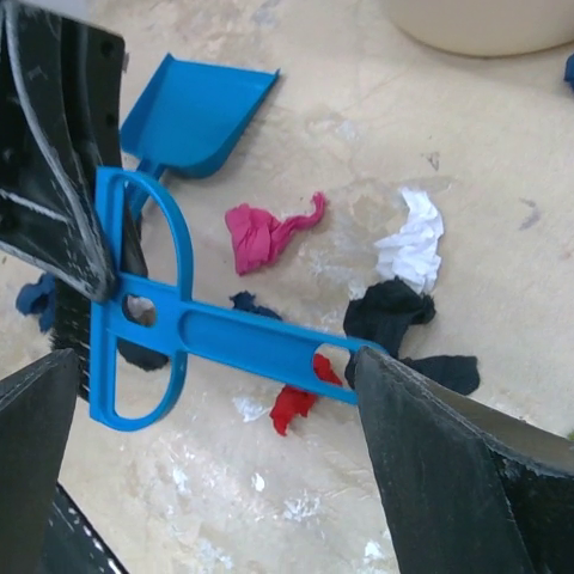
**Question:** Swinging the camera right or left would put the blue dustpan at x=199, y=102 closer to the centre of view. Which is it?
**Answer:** left

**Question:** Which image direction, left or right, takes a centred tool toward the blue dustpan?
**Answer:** left

